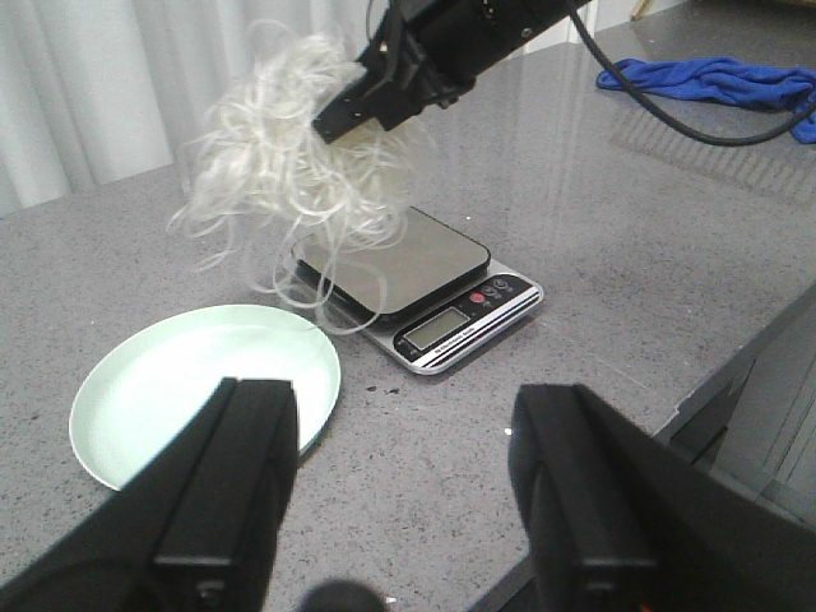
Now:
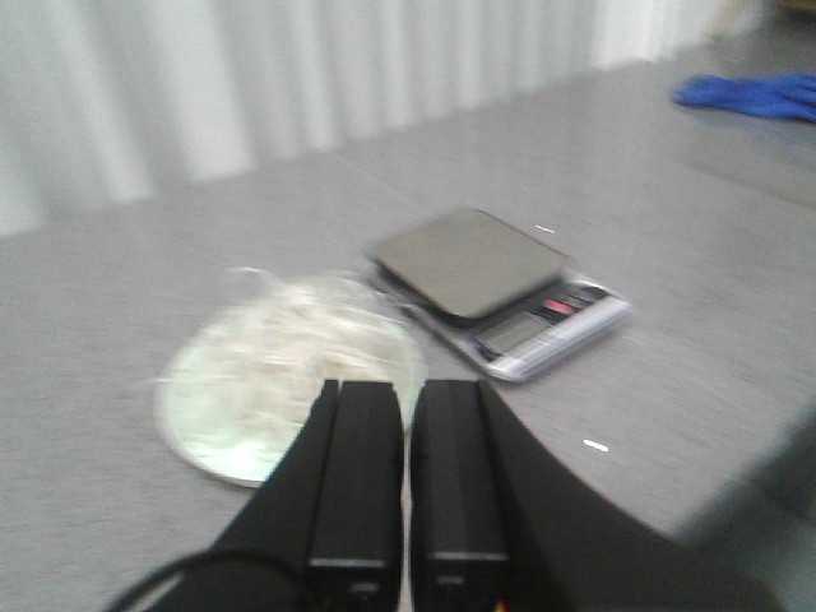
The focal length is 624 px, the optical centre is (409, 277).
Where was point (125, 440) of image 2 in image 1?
[34, 460]
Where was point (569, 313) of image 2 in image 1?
[488, 303]
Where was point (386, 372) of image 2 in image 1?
[307, 376]
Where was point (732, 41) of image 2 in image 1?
[652, 20]
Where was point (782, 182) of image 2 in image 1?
[693, 162]
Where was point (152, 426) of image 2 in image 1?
[62, 444]
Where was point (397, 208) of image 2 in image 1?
hidden
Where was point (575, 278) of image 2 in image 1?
[499, 270]
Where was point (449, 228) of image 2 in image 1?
hidden
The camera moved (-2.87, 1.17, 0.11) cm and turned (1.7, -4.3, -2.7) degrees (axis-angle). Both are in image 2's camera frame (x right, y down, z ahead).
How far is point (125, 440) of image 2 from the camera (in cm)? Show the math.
Same point in image 1: (34, 460)
Lens distortion: small
Corrected for the turn = (34, 460) rotated by (-1.7, 4.3, 2.7) degrees = (84, 456)
Shift in x = 84 - 125 = -41 px
Pixels from centre = 84 - 409 = -325 px
Depth = (focal length * move right - pixels from centre * move ahead) / shift = (624 * (-2.87) - (-325) * 0.11) / (-41) = (-1790.88 - (-35.75)) / (-41) = -1755.13 / (-41) = 42.8 cm
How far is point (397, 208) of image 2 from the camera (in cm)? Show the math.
Same point in image 1: hidden, so can't triangulate
Estimated depth: about 71.9 cm
